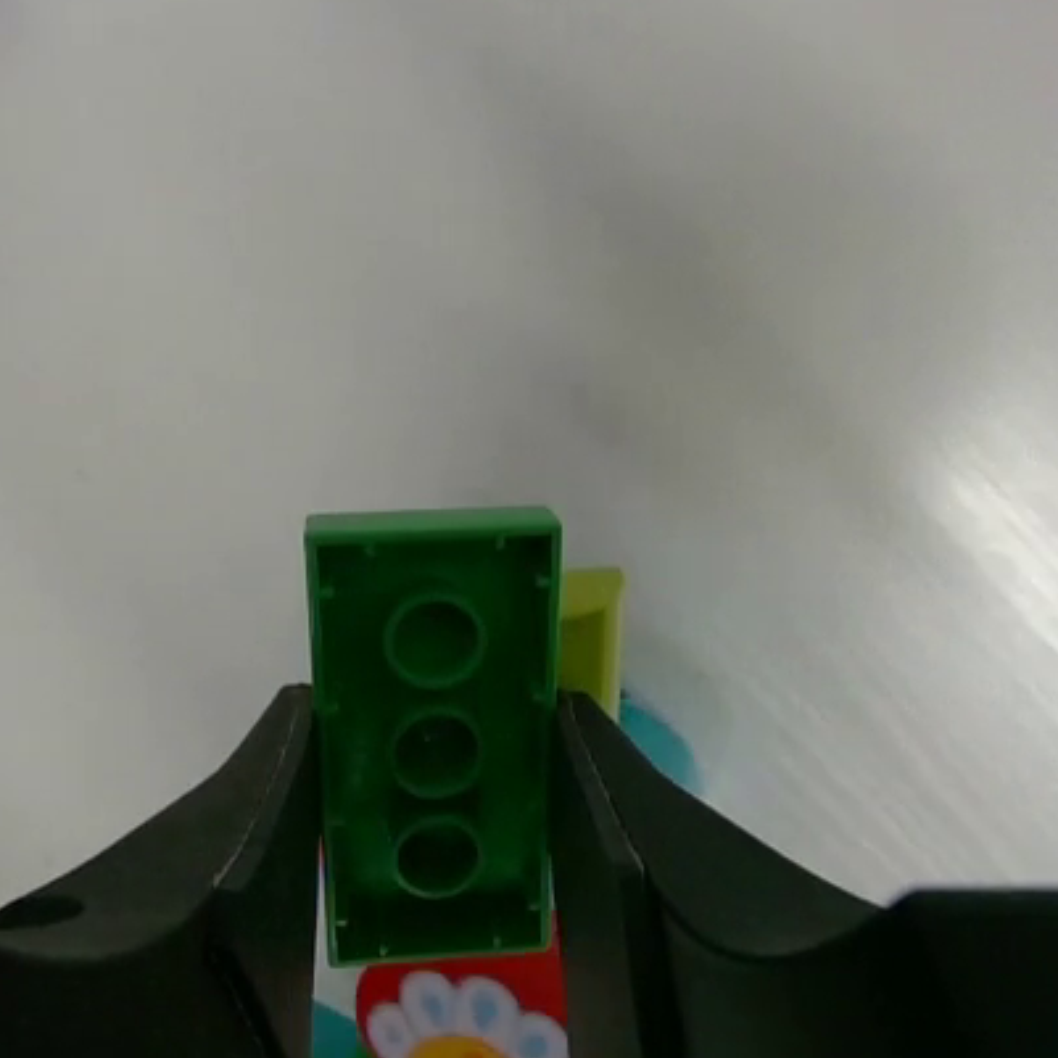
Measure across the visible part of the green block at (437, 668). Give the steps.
Real size ≈ 6.0 cm
Edges: (432, 514), (449, 954)
Size in the image = √((449 − 432)² + (954 − 514)²) = 440 px
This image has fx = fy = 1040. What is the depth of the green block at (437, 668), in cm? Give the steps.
Depth = focal length × real size / size in the image = 1040 × 6.0 / 440 = 14.2 cm
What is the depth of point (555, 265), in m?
0.218
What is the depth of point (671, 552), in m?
0.221
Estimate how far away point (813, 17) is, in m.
0.193
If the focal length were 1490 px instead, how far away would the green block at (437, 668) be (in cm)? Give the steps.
Depth = focal length × real size / size in the image = 1490 × 6.0 / 440 = 20.3 cm
